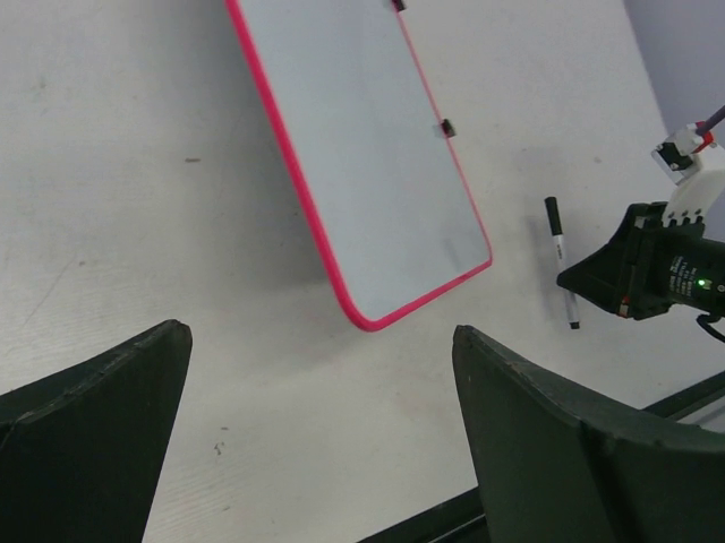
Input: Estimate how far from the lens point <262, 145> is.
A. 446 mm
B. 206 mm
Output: A
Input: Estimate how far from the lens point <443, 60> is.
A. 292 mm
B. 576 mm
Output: B
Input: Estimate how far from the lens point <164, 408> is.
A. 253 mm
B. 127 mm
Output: B
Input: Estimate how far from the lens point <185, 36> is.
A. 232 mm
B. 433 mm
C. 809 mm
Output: B
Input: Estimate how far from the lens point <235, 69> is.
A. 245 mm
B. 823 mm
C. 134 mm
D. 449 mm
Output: D
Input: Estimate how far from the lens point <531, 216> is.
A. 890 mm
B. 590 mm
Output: B
